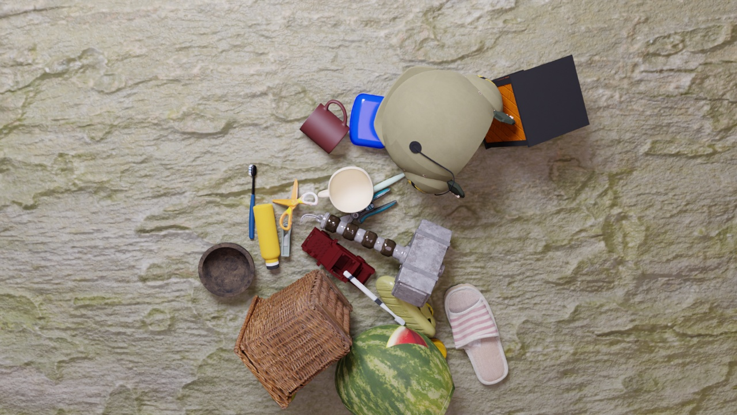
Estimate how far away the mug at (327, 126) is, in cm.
112.5
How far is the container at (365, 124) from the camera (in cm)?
114.4
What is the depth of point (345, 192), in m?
1.095
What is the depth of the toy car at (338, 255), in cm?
118.6
